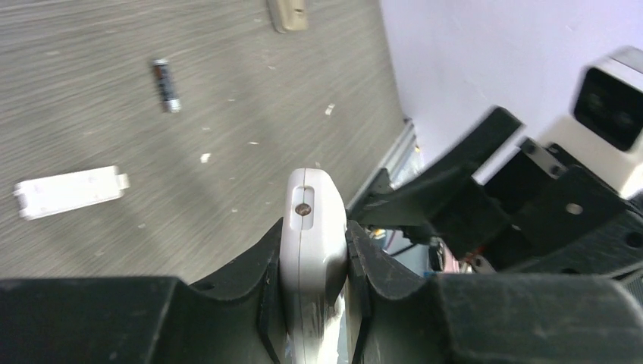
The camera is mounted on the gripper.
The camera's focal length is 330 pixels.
For this image, determine the depth of the point at (180, 258).
Options: 28.5 centimetres | 58.2 centimetres
-> 28.5 centimetres
how far away is the point at (377, 136) from the camera in this shot
Options: 62.8 centimetres | 28.6 centimetres
-> 62.8 centimetres
Tell me whether the point at (299, 76) is closer to the camera than the point at (406, 213).
Options: No | Yes
-> No
Estimate the distance from the camera to the point at (450, 177).
Options: 200.8 centimetres | 95.6 centimetres | 21.7 centimetres | 45.5 centimetres
-> 21.7 centimetres
camera distance: the point at (84, 224) less than the point at (535, 99)?
Options: Yes | No
-> Yes
What is the distance between the point at (450, 177) and the point at (299, 76), measured point to point?
Options: 6.9 centimetres | 27.4 centimetres | 13.8 centimetres
-> 27.4 centimetres
